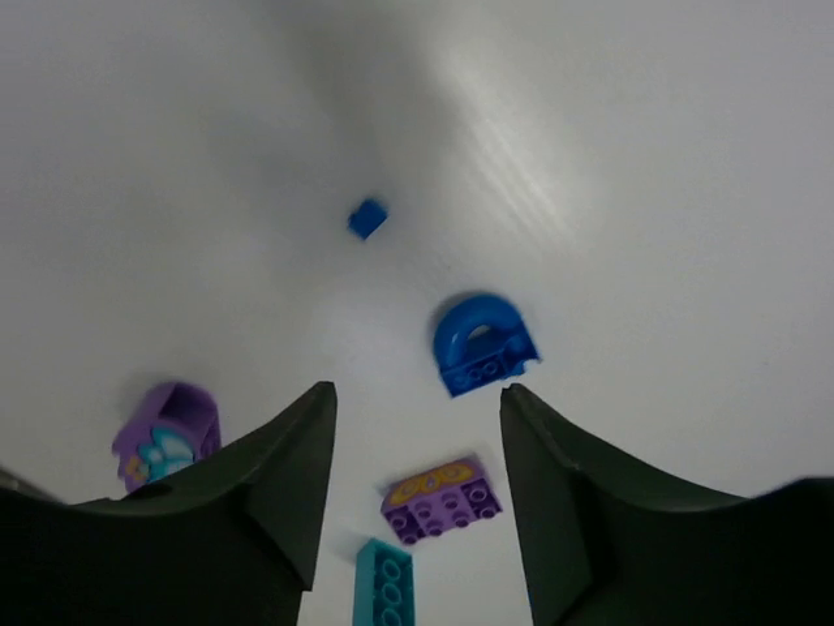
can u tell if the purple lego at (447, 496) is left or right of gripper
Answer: Right
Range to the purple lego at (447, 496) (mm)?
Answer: 281 mm
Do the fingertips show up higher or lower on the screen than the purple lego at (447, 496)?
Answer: Higher
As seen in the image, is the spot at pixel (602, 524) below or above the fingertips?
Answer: Below
